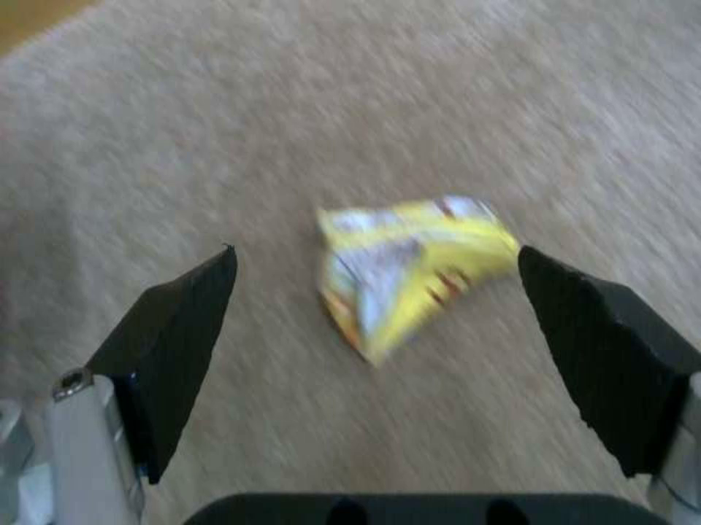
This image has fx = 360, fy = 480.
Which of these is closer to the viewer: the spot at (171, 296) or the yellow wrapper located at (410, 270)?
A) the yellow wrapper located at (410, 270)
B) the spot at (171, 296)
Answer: B
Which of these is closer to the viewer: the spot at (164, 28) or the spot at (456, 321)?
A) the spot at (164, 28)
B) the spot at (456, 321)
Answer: B
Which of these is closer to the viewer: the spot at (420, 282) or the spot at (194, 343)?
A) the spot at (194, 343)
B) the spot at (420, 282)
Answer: A
